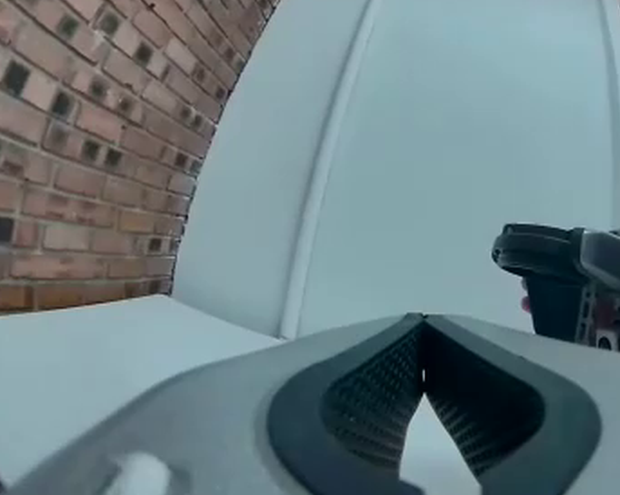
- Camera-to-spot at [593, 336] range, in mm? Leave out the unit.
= 147
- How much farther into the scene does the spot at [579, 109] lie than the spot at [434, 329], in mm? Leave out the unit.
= 371
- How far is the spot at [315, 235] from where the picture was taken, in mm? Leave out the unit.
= 737
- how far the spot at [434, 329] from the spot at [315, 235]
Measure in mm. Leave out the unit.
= 648
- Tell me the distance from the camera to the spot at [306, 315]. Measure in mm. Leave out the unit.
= 749
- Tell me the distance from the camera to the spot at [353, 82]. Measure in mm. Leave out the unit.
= 692
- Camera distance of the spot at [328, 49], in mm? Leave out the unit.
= 727
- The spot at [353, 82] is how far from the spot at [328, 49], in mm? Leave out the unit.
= 164
